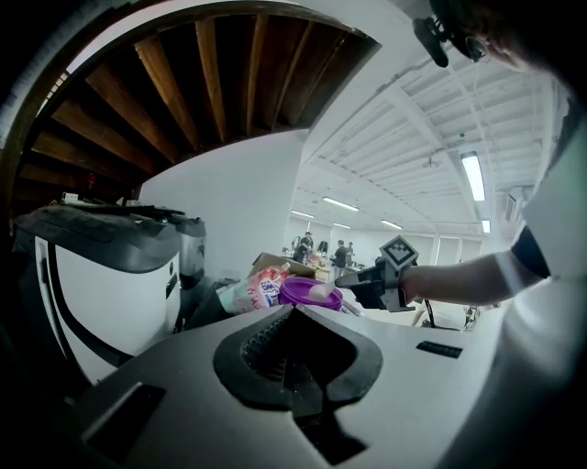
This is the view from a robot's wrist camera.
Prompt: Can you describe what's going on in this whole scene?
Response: A person on the right is reaching in with a dark handheld device that has a square patterned marker on it, near a purple container and a colourful plastic package. A large black and white case sits on the left beneath exposed wooden beams. Behind them is a bright white room with ceiling lights and a few people in the distance.

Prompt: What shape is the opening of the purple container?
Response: The purple container has a rounded opening.

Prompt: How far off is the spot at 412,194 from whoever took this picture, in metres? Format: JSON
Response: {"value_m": 2.53}

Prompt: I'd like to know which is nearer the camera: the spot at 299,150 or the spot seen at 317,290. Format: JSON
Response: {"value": "spot seen at 317,290"}

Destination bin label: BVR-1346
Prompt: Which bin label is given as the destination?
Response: BVR-1346

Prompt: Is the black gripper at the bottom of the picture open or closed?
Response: It looks open, with a gap between its dark jaws.

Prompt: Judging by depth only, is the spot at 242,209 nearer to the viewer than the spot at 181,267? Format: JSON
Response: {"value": false}

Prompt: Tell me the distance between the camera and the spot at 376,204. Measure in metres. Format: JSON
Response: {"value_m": 3.62}

